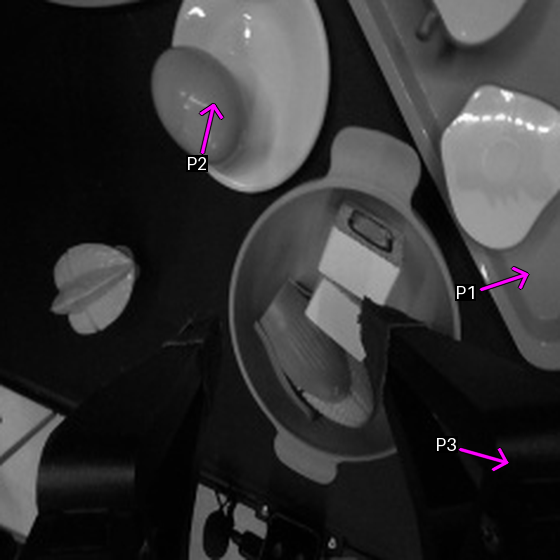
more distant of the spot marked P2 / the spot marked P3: The spot marked P2
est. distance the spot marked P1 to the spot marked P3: 18 centimeters
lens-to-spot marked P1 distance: 21 centimeters
